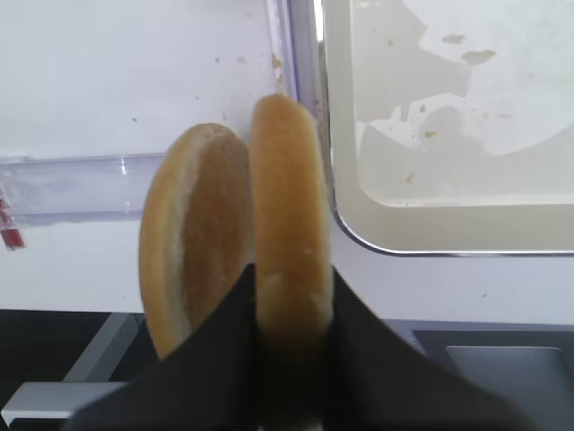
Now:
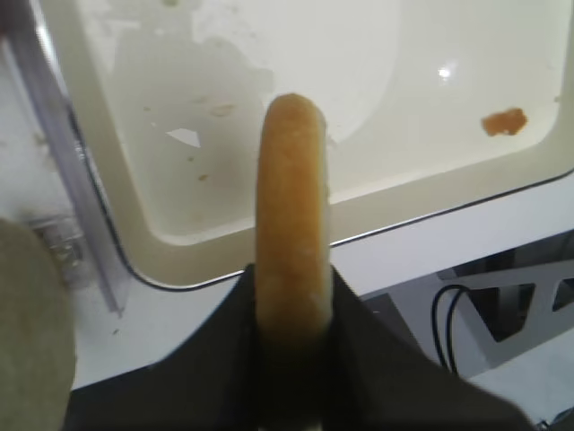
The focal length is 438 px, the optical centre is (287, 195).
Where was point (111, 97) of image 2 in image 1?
[359, 22]
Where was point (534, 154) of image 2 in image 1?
out of view
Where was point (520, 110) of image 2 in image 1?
out of view
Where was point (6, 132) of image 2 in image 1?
[248, 48]
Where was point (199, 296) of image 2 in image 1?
[387, 265]
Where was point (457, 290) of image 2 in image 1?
out of view
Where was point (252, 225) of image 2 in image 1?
[472, 201]
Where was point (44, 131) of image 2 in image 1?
[282, 54]
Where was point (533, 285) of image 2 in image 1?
out of view
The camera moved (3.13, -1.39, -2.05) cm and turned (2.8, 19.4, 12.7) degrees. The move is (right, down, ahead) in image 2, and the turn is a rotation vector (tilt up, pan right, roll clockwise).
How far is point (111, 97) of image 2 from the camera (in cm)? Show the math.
Same point in image 1: (359, 22)
Lens distortion: small
Corrected for the turn = (359, 22) rotated by (-2.8, -19.4, -12.7) degrees = (173, 49)
Disparity in x = 173 - 111 = 62 px
Pixels from centre = 173 - 287 = -114 px
Depth = (focal length * move right - pixels from centre * move ahead) / disparity = (438 * 3.13 - (-114) * (-2.05)) / 62 = (1370.94 - 233.7) / 62 = 1137.24 / 62 = 18.3 cm
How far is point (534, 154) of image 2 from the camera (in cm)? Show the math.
Same point in image 1: out of view, so can't triangulate
Estimated depth: about 25.4 cm
